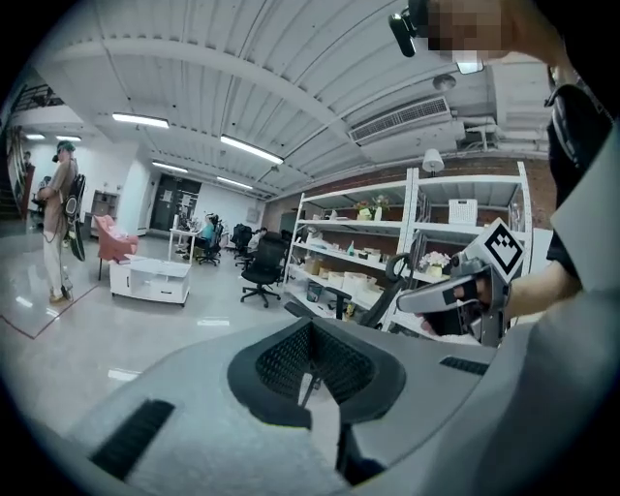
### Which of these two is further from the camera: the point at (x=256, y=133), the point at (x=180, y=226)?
the point at (x=180, y=226)

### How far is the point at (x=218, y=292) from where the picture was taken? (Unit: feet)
7.0 ft

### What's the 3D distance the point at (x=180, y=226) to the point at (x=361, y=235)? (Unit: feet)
12.7 ft

